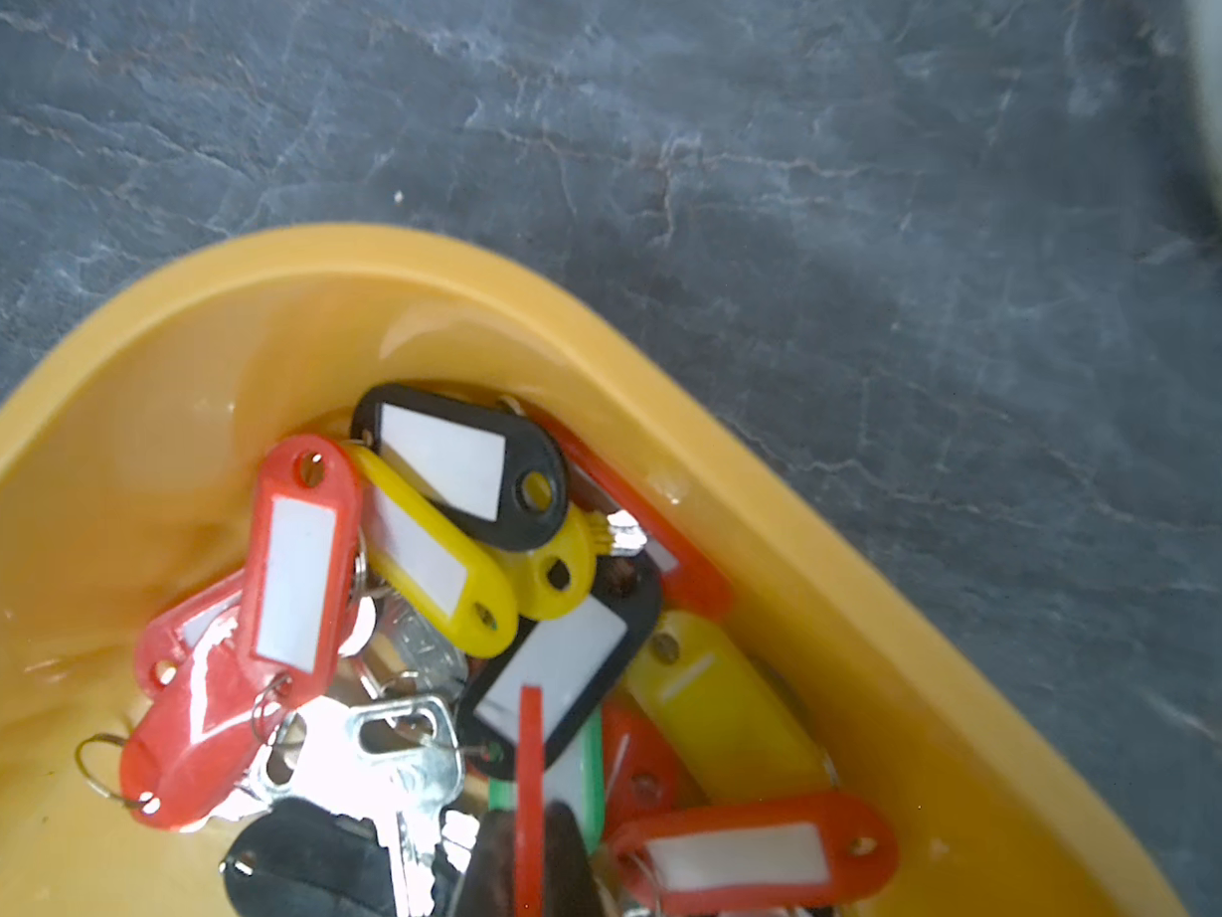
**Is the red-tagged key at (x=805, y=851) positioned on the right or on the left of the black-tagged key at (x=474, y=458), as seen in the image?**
right

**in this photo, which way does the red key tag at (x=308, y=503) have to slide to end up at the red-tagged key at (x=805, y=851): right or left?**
right

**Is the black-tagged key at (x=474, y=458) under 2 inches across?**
yes

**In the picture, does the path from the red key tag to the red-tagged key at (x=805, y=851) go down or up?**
down

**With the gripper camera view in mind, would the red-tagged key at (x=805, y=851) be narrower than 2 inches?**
yes

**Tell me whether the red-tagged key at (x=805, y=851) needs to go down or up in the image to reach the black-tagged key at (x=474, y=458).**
up

